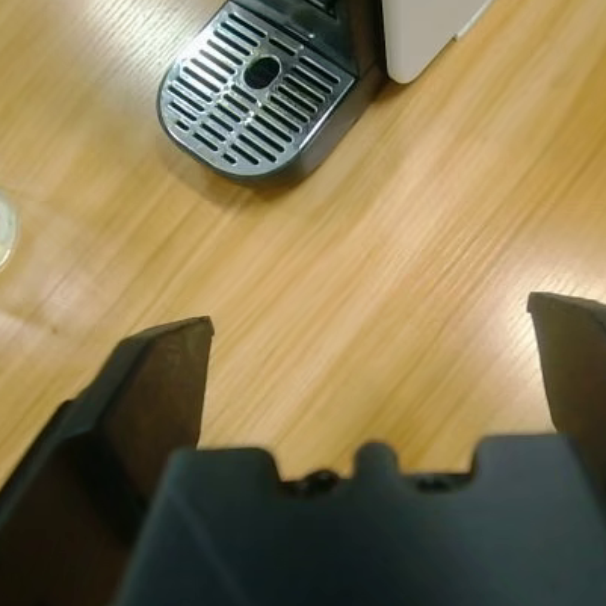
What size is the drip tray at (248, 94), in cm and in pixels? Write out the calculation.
Real size ≈ 7.3 cm
Opposite edges: (204, 162), (289, 35)
Size in pixels = √((289 − 204)² + (162 − 35)²) = 153 px
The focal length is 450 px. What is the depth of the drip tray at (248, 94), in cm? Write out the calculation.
Distance from the camera = focal length × real size ÷ size in pixels = 450 × 7.3 ÷ 153 = 21.5 cm
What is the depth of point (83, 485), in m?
0.076
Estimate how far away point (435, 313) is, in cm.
21.3
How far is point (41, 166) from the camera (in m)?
0.246
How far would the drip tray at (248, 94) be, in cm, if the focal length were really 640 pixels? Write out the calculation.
Distance from the camera = focal length × real size ÷ size in pixels = 640 × 7.3 ÷ 153 = 30.5 cm
